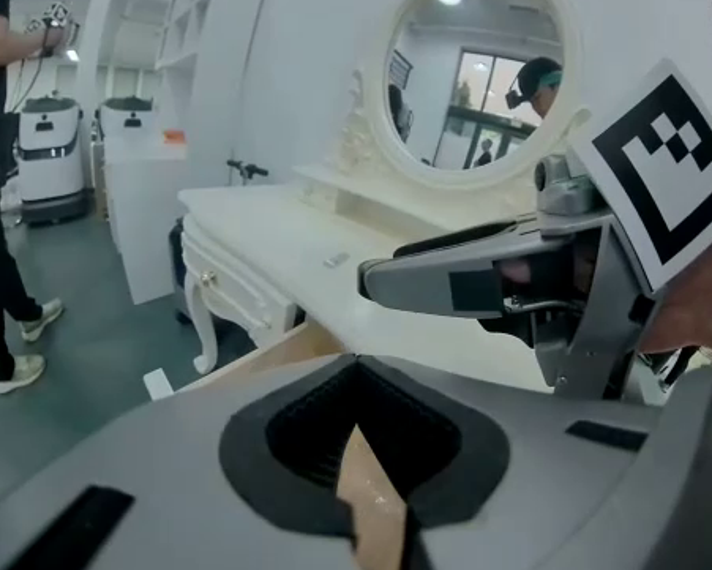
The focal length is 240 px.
1. What's the distance to the spot at pixel (400, 32) from the camera position?
A) 69.7 cm
B) 43.1 cm
C) 26.6 cm
D) 112.8 cm
B) 43.1 cm
2. What's the distance to the spot at pixel (463, 207) from the camera position?
A) 52.0 cm
B) 76.8 cm
C) 35.2 cm
D) 113.3 cm
A) 52.0 cm
3. What's the distance to the spot at pixel (357, 201) from the camera position?
A) 64.7 cm
B) 33.0 cm
A) 64.7 cm
4. What's the distance to the spot at pixel (146, 147) from the camera position?
A) 60.3 cm
B) 91.1 cm
C) 137.6 cm
B) 91.1 cm
5. What's the distance to the spot at pixel (133, 286) from the camera position?
A) 137.4 cm
B) 97.3 cm
B) 97.3 cm
